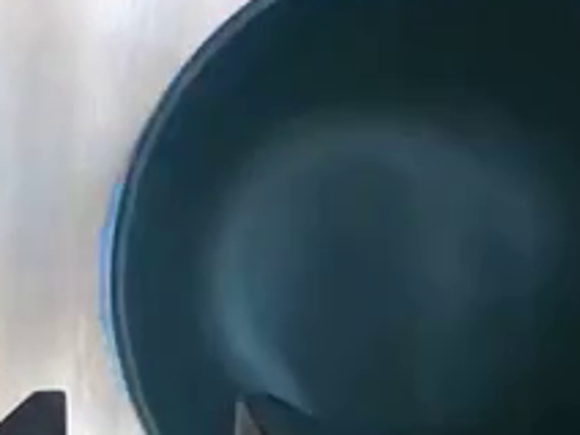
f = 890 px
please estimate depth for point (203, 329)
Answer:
Around 273 millimeters.
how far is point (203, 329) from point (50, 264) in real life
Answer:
~71 millimeters
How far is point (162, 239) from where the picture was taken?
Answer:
About 255 millimeters.
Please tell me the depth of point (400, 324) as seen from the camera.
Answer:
Close to 297 millimeters.
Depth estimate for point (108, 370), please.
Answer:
Depth: 314 millimeters.
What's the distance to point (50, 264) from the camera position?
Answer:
Looks like 309 millimeters.
